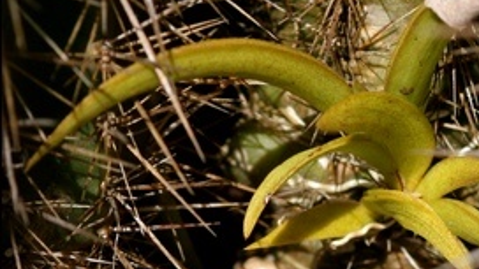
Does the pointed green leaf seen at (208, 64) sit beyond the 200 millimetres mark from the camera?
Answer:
Yes.
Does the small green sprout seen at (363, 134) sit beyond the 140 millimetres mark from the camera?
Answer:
Yes.
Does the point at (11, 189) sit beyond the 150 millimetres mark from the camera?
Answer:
Yes.
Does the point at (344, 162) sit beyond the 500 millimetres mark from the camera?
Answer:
No.
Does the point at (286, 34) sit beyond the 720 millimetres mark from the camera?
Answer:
No.
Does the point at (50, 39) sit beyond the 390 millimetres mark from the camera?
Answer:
No.
